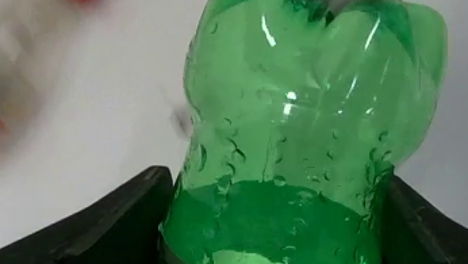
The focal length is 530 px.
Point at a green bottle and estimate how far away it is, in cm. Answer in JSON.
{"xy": [313, 85], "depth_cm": 11.5}
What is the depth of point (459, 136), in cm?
27.5
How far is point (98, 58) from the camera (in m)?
0.324
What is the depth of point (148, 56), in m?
0.318
